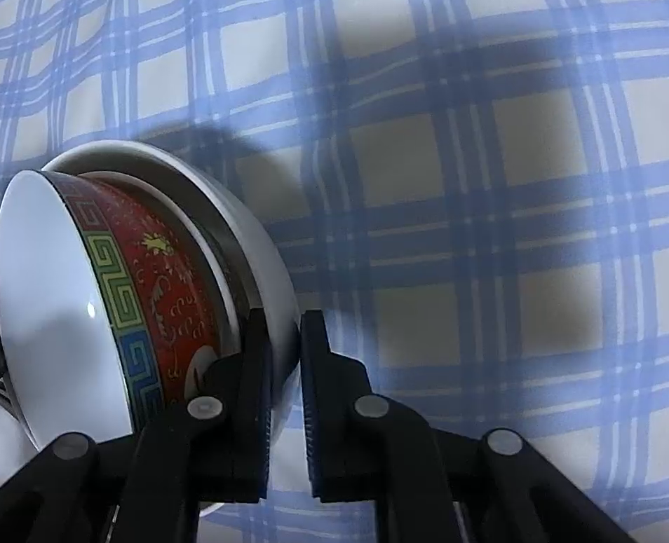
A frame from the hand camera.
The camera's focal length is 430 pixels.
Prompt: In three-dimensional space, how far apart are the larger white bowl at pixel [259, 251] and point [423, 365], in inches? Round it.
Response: 3 in

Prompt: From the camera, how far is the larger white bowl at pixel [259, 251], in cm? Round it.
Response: 11 cm

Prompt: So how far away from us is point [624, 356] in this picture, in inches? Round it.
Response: 5 in

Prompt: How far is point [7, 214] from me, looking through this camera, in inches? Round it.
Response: 5 in

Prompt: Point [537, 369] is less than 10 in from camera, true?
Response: yes

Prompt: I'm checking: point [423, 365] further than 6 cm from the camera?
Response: yes

